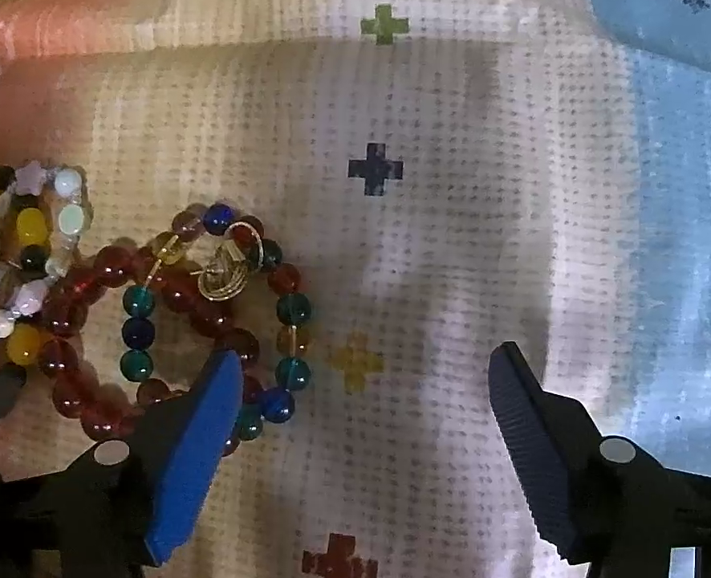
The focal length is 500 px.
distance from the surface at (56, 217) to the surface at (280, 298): 3 inches
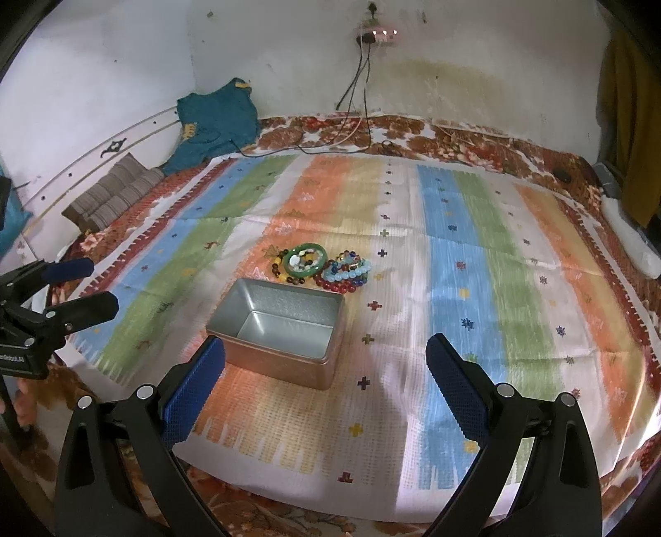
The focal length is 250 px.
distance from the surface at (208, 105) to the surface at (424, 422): 54 inches
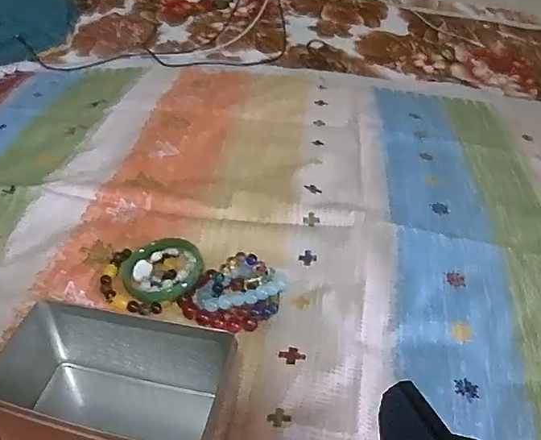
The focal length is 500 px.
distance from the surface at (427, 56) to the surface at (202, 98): 18 inches
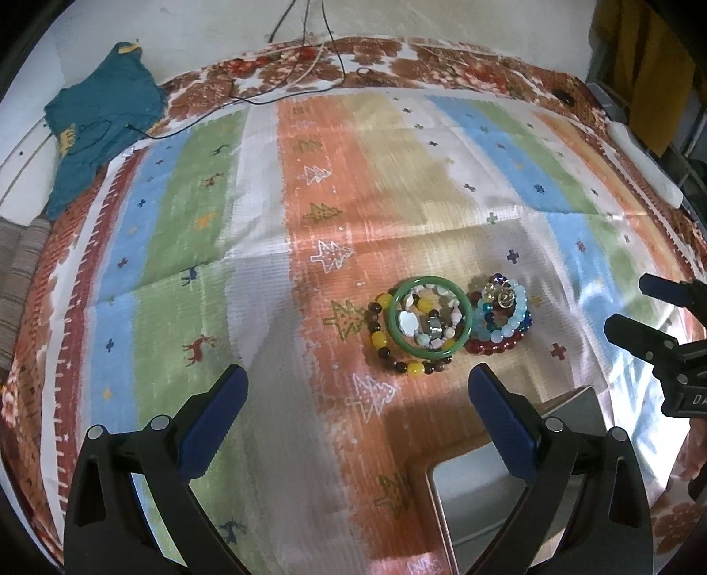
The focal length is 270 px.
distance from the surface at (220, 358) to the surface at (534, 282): 12 inches
